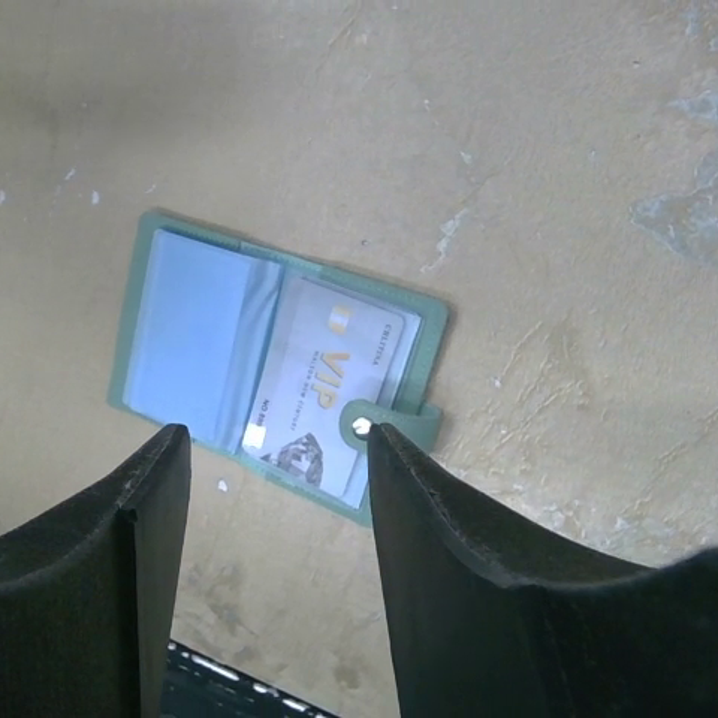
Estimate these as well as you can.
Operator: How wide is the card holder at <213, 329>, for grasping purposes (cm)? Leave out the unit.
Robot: 10.2
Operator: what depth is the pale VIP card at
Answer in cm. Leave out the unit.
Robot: 28.4
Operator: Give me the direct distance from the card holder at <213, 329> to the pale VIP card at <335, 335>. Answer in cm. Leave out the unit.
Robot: 6.0
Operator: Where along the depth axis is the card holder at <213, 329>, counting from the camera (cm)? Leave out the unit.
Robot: 30.5
